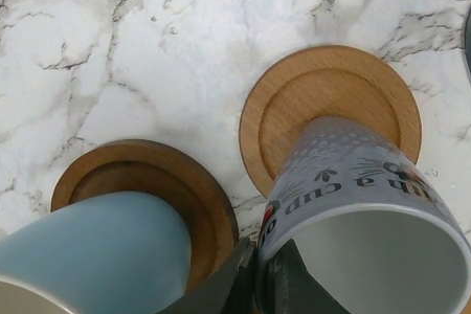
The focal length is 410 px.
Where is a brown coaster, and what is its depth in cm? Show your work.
Location: (342, 82)
Edges: (240, 132), (410, 94)
Size in pixels = sqrt((410 - 240)**2 + (132 - 94)**2) = 174 px
True size ~ 8.6 cm
Depth = focal length * true size / size in pixels = 410 * 8.6 / 174 = 20.3 cm
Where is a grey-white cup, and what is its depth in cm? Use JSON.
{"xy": [378, 237], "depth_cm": 17.6}
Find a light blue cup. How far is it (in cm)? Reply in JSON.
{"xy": [108, 256], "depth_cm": 15.5}
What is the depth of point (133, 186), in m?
0.223
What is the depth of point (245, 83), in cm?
20.5
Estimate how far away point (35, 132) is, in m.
0.231
